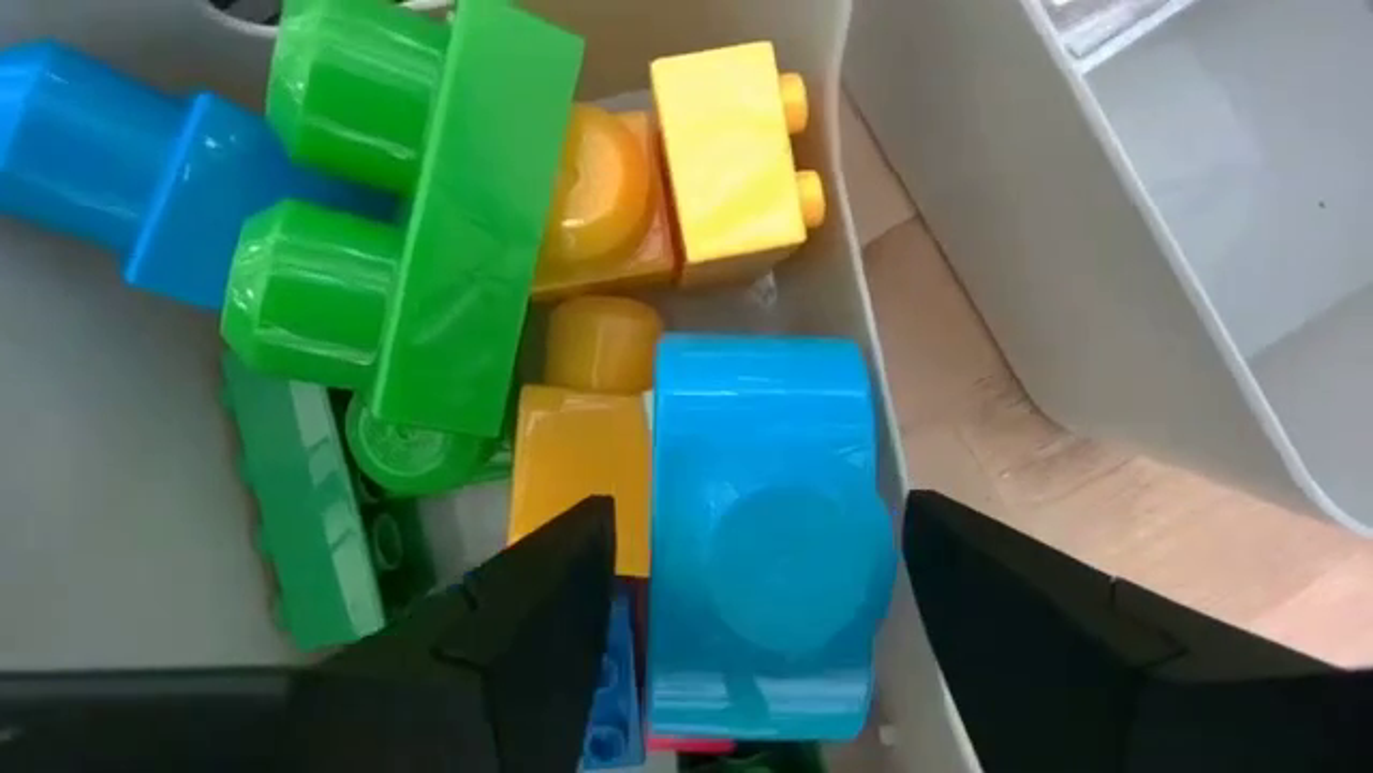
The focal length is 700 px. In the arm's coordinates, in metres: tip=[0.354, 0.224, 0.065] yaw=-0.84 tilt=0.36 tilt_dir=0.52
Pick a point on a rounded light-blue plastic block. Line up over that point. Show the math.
Rounded light-blue plastic block: pixel (764, 484)
Where the gripper would land: (756, 515)
Offset right in the image ≈ 0.000 m
Offset up in the image ≈ 0.006 m
Image right, in the arm's axes = (cos(yaw), sin(yaw)) = (cos(-0.84), sin(-0.84)) = (0.667, -0.745)
Image up, in the arm's axes = (-sin(yaw), cos(yaw)) = (0.745, 0.667)
Move = offset right * image right + offset up * image up = 0.000 * (0.667, -0.745) + 0.006 * (0.745, 0.667) = (0.004, 0.004) m
Goal = tip + move = (0.354, 0.224) + (0.004, 0.004) = (0.358, 0.228) m
Distance to move = sqrt(0.004^2 + 0.004^2) = 0.006 m
Lined up before moving (within 0.02 m)? 0.006 < 0.02, so yes
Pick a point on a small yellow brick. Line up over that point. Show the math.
Small yellow brick: pixel (726, 149)
Where the gripper would land: (756, 515)
Offset right in the image ≈ -0.004 m
Offset up in the image ≈ 0.056 m
Image right, in the arm's axes = (cos(yaw), sin(yaw)) = (cos(-0.84), sin(-0.84)) = (0.667, -0.745)
Image up, in the arm's axes = (-sin(yaw), cos(yaw)) = (0.745, 0.667)
Move = offset right * image right + offset up * image up = -0.004 * (0.667, -0.745) + 0.056 * (0.745, 0.667) = (0.039, 0.040) m
Goal = tip + move = (0.354, 0.224) + (0.039, 0.040) = (0.393, 0.264) m
Distance to move = sqrt(0.039^2 + 0.040^2) = 0.056 m
Lined up before moving (within 0.02 m)? 0.056 >= 0.02, so no
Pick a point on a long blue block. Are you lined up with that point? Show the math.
Long blue block: pixel (108, 159)
Where the gripper would land: (756, 515)
Offset right in the image ≈ -0.095 m
Offset up in the image ≈ 0.053 m
Image right, in the arm's axes = (cos(yaw), sin(yaw)) = (cos(-0.84), sin(-0.84)) = (0.667, -0.745)
Image up, in the arm's axes = (-sin(yaw), cos(yaw)) = (0.745, 0.667)
Move = offset right * image right + offset up * image up = -0.095 * (0.667, -0.745) + 0.053 * (0.745, 0.667) = (-0.024, 0.106) m
Goal = tip + move = (0.354, 0.224) + (-0.024, 0.106) = (0.330, 0.330) m
Distance to move = sqrt((-0.024)^2 + 0.106^2) = 0.109 m
Lined up (within 0.02 m)? 0.109 >= 0.02, so no
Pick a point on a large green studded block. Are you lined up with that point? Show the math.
Large green studded block: pixel (430, 215)
Where the gripper would land: (756, 515)
Offset right in the image ≈ -0.047 m
Offset up in the image ≈ 0.043 m
Image right, in the arm's axes = (cos(yaw), sin(yaw)) = (cos(-0.84), sin(-0.84)) = (0.667, -0.745)
Image up, in the arm's axes = (-sin(yaw), cos(yaw)) = (0.745, 0.667)
Move = offset right * image right + offset up * image up = -0.047 * (0.667, -0.745) + 0.043 * (0.745, 0.667) = (0.001, 0.064) m
Goal = tip + move = (0.354, 0.224) + (0.001, 0.064) = (0.355, 0.288) m
Distance to move = sqrt(0.001^2 + 0.064^2) = 0.064 m
Lined up (within 0.02 m)? 0.064 >= 0.02, so no
